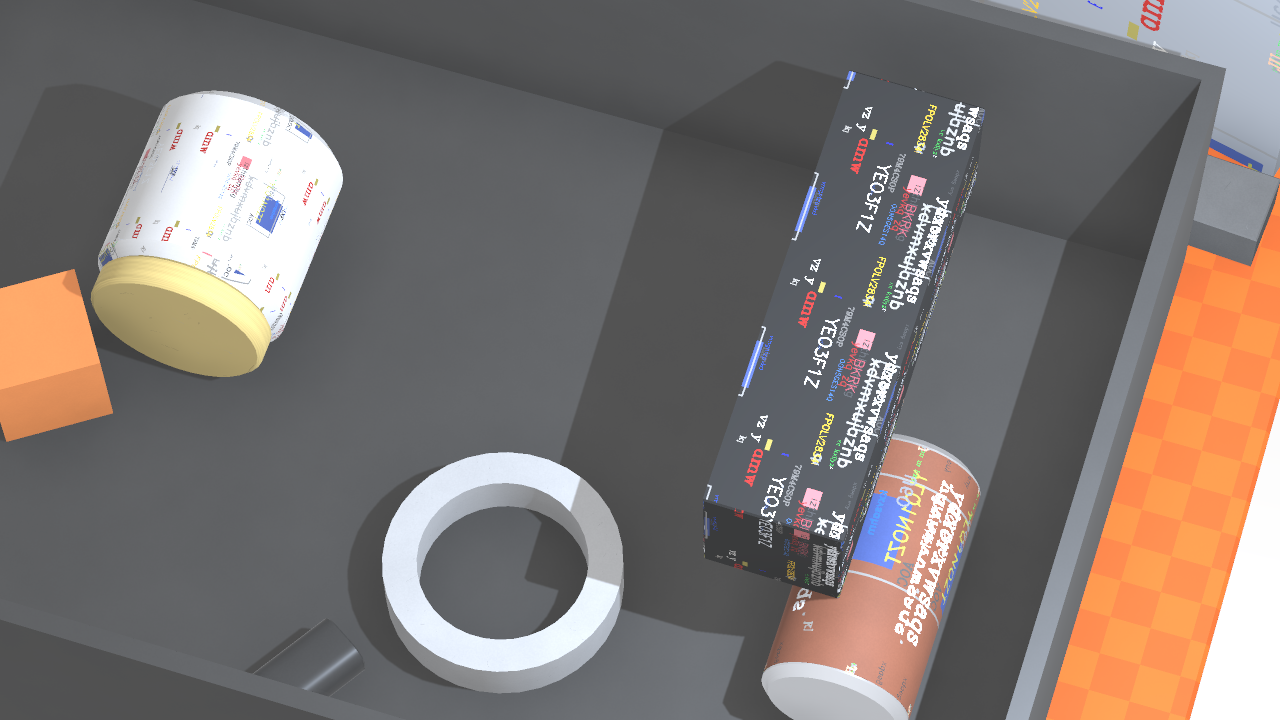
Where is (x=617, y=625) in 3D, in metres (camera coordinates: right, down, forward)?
(-0.010, 0.118, 1.904)

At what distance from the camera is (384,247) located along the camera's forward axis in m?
1.99

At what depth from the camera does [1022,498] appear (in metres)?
1.93

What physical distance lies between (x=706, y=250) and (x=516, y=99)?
121mm

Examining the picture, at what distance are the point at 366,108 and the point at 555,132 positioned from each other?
0.297 feet

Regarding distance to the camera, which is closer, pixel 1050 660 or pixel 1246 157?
pixel 1050 660

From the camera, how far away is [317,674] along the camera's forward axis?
1872 millimetres

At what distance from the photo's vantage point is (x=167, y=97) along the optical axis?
6.666ft

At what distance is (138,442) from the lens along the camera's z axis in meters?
1.95

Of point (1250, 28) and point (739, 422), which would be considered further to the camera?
point (1250, 28)

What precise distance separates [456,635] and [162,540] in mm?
148

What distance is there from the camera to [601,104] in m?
2.02

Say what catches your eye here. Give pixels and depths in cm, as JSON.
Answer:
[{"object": "plug", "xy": [316, 661], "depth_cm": 187.5}, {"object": "block", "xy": [1232, 210], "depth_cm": 197.3}]

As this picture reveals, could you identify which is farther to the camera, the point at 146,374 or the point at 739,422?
the point at 146,374

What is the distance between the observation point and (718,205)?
6.569 ft

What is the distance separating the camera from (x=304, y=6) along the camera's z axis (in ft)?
6.65

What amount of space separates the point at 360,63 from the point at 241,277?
181 mm

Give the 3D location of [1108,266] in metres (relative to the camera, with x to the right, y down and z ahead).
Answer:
(0.217, -0.043, 1.986)
